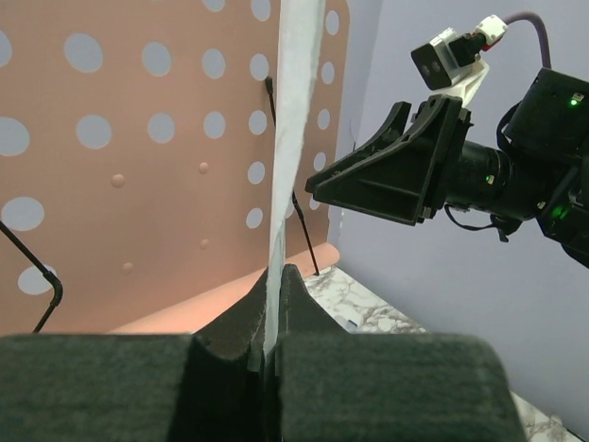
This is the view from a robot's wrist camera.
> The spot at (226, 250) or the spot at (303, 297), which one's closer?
spot at (303, 297)
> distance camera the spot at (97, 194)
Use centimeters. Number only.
23.5
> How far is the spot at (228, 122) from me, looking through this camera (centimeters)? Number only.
28.9
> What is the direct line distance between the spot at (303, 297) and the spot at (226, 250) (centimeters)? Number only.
23.1
